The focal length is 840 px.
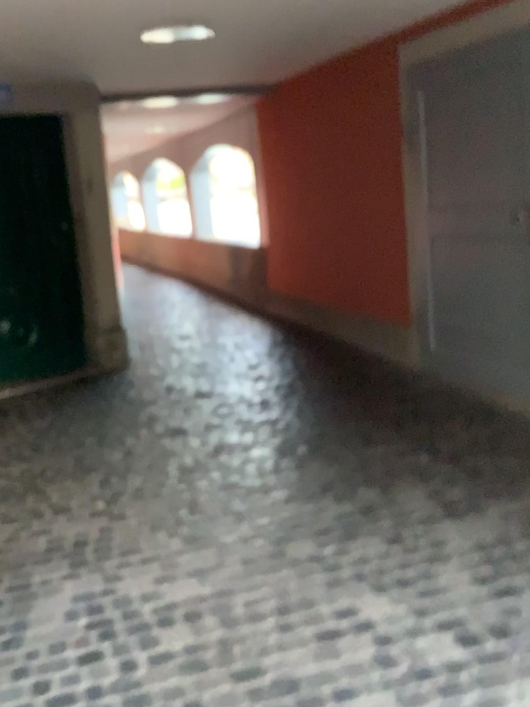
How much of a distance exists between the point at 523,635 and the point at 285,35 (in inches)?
132

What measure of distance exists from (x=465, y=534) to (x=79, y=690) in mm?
1558

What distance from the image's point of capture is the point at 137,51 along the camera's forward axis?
458 cm

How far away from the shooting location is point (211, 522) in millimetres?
3399

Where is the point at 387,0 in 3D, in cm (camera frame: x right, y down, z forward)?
(56, -163, 387)

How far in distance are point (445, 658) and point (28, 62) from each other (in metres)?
3.74

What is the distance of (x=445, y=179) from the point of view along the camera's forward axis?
479 cm

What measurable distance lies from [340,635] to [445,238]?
291 cm

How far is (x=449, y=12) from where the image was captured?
426 centimetres

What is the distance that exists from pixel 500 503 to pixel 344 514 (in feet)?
2.10

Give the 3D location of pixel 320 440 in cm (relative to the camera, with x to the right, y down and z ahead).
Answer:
(29, 45, 437)

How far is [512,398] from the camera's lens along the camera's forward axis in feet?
14.8

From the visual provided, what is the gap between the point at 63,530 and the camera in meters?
3.39

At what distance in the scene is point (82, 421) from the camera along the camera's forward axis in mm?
4840

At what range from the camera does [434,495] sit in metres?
3.57

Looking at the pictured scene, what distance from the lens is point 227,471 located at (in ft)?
13.1

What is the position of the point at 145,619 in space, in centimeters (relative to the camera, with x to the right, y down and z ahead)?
(-38, 85, 267)
